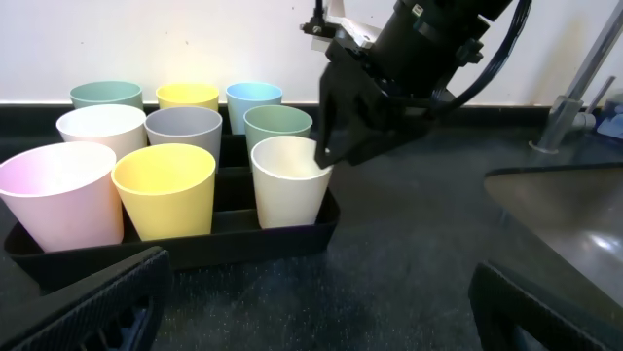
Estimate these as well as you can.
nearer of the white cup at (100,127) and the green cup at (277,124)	the white cup
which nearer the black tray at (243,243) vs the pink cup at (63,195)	the pink cup
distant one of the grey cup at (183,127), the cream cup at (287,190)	the grey cup
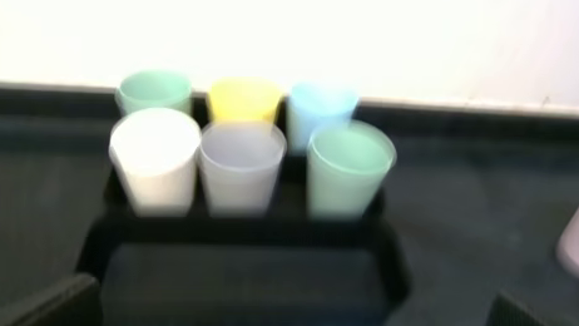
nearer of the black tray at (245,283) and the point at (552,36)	the black tray at (245,283)
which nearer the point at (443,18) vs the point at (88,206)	the point at (88,206)
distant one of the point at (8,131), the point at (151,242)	the point at (8,131)
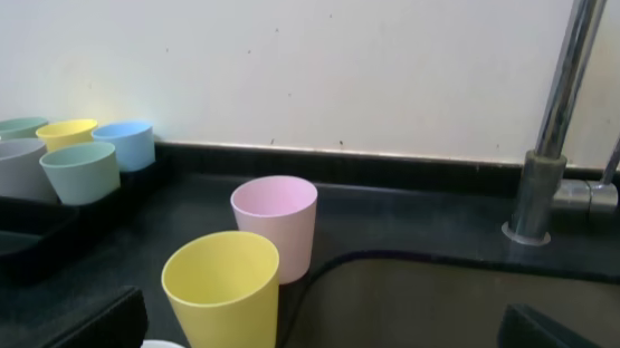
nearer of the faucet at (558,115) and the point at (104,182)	the faucet at (558,115)
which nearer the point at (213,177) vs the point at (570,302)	the point at (570,302)
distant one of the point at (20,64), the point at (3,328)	the point at (20,64)
